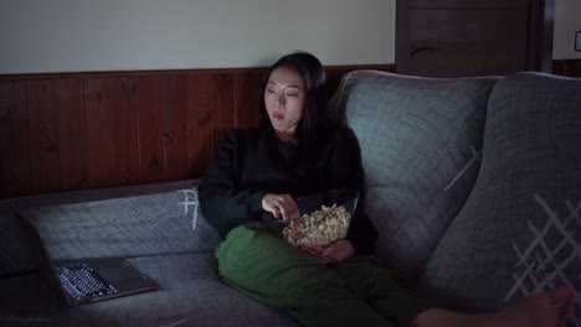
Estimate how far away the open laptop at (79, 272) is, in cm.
181.4
